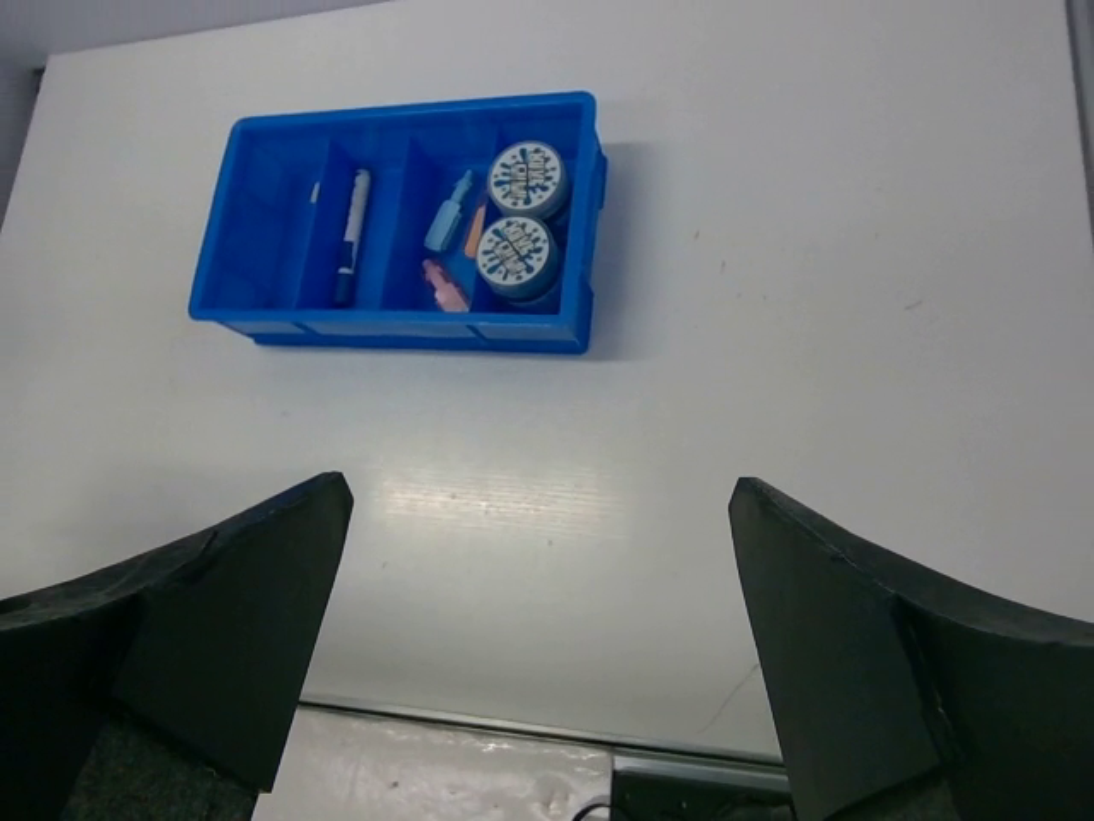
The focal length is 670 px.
Does the blue tray measure less than 400 mm from side to side? (Y/N)

Y.

So how far away from us is the blue tray in this picture in millimeters? Answer in a sentence.

Seen from the camera, the blue tray lies at a depth of 649 mm.

